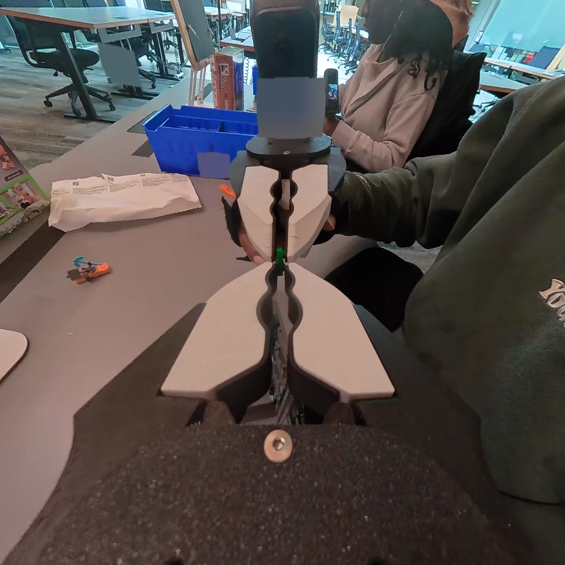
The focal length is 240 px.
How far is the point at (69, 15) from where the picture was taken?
215.0 centimeters

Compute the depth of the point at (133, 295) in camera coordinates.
34.0 centimeters

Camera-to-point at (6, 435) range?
22.4 centimeters

